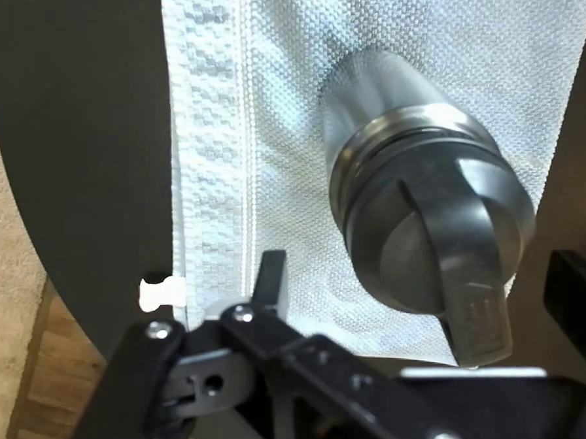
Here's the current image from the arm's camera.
Question: If I'm looking through this camera, how far away is the spot at [7, 78]?
Answer: Approximately 0.417 m.

Question: how far between the spot at [312, 89] and the spot at [450, 379]
Answer: My estimate is 0.324 m.

Question: Depth estimate for the spot at [84, 225], please.
Answer: Maybe 0.474 m.

Question: Give the depth of the spot at [312, 89] relative to the camera.
Answer: The spot at [312, 89] sits about 0.387 m away.

Question: What's the depth to the spot at [481, 189]?
Answer: Close to 0.156 m.

Question: The spot at [442, 191] is how far from the camera?
Answer: That's 0.150 m.

Question: how far between the spot at [112, 231] and the spot at [7, 78]
Answer: Approximately 0.154 m.

